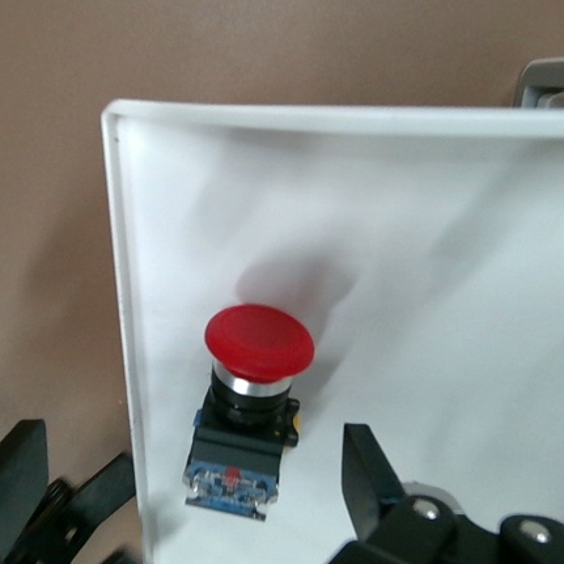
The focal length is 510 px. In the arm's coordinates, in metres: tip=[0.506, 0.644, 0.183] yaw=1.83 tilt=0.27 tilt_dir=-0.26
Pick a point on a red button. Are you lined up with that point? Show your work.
Red button: at (259, 342)
Spot straight below the gripper: (208, 399)
Offset right in the image ≈ 0.018 m
Offset up in the image ≈ 0.025 m
Image right, in the arm's axes = (cos(yaw), sin(yaw)) = (cos(1.83), sin(1.83)) = (-0.256, 0.967)
Image up, in the arm's axes = (-sin(yaw), cos(yaw)) = (-0.967, -0.256)
Move = offset right × image right + offset up × image up = 0.018 × (-0.256, 0.967) + 0.025 × (-0.967, -0.256) = (-0.029, 0.011) m
Target = tip + move = (0.506, 0.644) + (-0.029, 0.011) = (0.477, 0.655) m
Distance to move = √((-0.029)² + 0.011²) = 0.031 m
Lined up (within 0.02 m)? 0.031 ≥ 0.02, so no
